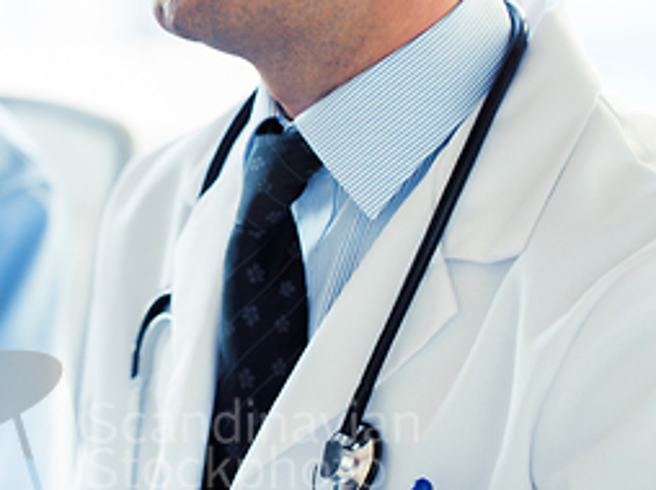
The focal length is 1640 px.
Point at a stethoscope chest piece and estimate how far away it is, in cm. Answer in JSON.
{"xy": [347, 468], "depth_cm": 76.9}
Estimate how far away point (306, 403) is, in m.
0.794
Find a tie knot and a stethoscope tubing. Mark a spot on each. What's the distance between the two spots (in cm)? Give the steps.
Tie knot: at (275, 174), depth ≈ 86.6 cm
Stethoscope tubing: at (440, 220), depth ≈ 78.4 cm
Offset across the image ≈ 7.8 cm
Depth offset = 86.6 − 78.4 = 8.2 cm
Distance = √(offset across the image² + depth offset²) = √(7.8² + 8.2²) = 11.3 cm
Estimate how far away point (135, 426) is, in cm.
93.9
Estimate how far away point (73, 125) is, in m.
1.196
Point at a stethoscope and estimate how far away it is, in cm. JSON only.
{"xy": [352, 431], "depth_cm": 77.2}
